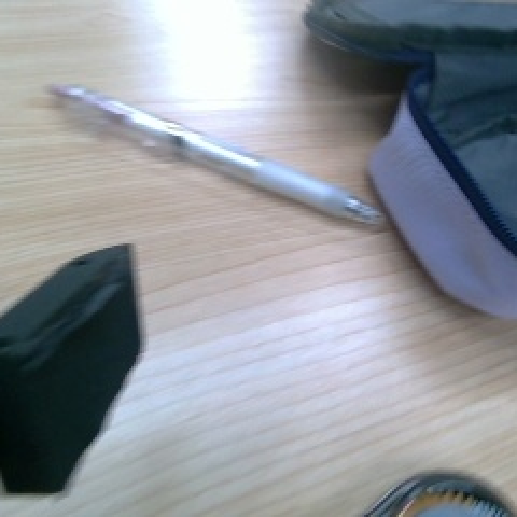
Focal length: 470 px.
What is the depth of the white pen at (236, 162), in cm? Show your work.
Real span ≈ 14.7 cm
Opposite edges: (52, 91), (381, 218)
Apparent span = sqrt((381 - 52)^2 + (218 - 91)^2) = 353 px
Depth = focal length * real span / apparent span = 470 * 14.7 / 353 = 19.6 cm
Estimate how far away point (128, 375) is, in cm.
8.9
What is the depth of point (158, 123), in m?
0.19
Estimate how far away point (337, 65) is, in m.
0.25
